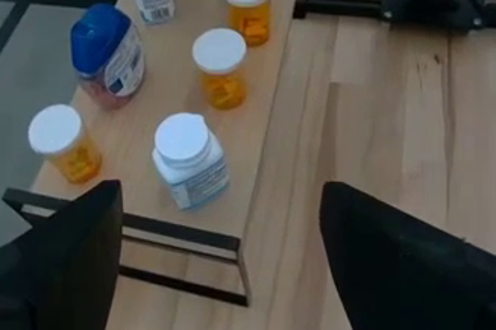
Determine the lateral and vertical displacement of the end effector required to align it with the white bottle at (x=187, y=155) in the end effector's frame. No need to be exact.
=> Left by 10 mm, down by 83 mm
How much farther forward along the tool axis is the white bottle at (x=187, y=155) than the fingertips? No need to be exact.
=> 218 mm
